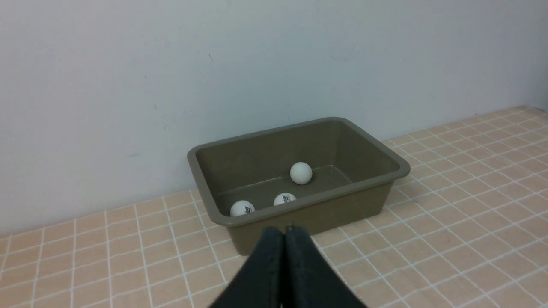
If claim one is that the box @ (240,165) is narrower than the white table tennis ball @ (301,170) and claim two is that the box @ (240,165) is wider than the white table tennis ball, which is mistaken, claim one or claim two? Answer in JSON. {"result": "claim one"}
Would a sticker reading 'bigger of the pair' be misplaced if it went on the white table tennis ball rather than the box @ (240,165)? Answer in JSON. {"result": "yes"}
